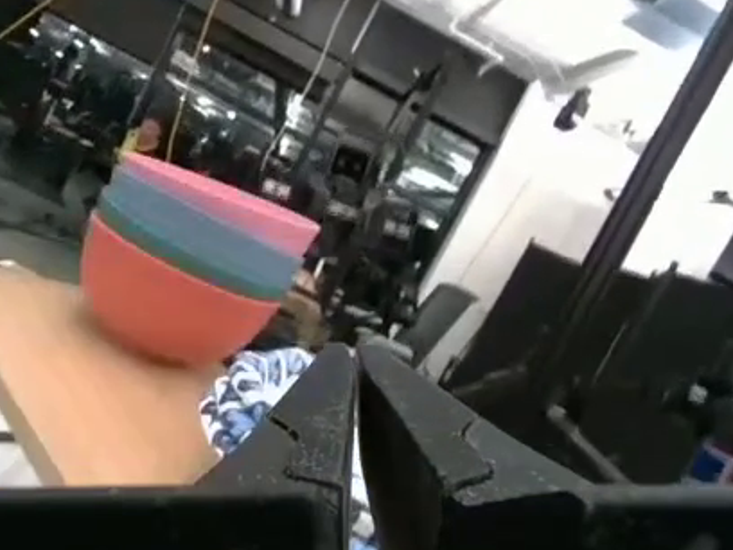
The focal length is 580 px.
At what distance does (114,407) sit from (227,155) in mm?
4394

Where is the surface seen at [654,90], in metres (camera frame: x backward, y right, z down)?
(-4.092, 1.909, -1.233)

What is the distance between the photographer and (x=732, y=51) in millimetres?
773

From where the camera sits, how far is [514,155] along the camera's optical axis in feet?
15.68

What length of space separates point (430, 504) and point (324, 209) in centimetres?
57.7

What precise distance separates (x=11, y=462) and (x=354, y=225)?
0.42 meters

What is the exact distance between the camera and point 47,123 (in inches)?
162.54

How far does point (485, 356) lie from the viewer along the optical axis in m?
4.36

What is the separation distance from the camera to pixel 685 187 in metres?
4.03

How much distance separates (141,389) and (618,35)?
13.479 feet

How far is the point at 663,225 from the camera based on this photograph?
13.323ft

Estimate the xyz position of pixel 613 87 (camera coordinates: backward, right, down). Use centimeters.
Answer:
(-428.8, 172.3, -132.6)

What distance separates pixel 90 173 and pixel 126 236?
4710 mm

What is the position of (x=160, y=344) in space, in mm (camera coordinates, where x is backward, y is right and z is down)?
(-366, -134, 45)

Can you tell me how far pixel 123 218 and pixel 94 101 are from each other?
4.52 m

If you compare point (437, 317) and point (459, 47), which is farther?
point (459, 47)

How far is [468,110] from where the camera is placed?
4827 millimetres

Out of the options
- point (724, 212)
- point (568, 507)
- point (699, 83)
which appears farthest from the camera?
point (724, 212)

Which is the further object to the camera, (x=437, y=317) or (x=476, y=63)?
(x=476, y=63)

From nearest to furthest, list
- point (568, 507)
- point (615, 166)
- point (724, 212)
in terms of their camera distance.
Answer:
point (568, 507) < point (724, 212) < point (615, 166)

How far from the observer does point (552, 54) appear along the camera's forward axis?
4300mm

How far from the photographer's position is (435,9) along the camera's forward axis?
428.5 centimetres
